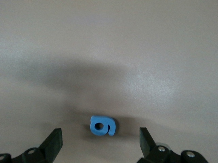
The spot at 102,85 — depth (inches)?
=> 6.8 in.
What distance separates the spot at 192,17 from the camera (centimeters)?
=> 16.9 cm.
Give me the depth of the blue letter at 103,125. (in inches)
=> 6.8 in.
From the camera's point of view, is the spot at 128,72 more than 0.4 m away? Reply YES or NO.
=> NO.
